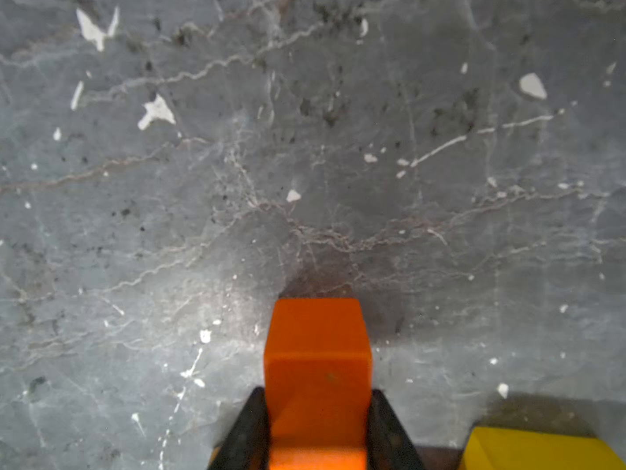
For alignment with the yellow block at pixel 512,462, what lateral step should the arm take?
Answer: Right by 7.0 cm.
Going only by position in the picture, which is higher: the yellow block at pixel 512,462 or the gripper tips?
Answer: The gripper tips.
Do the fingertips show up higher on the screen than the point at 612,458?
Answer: Yes.
